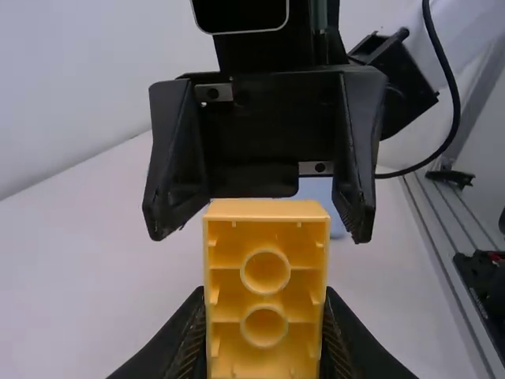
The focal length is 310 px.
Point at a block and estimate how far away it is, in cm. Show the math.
Position in the image: (265, 246)
Endpoints: (205, 288), (324, 288)
Size in the image = 324 - 205 = 119 px
Real size: about 3.1 cm
Distance = focal length * real size / size in the image = 310 * 3.1 / 119 = 8.1 cm
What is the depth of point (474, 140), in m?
0.787
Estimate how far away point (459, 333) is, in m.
0.394
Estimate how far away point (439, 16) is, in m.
0.209
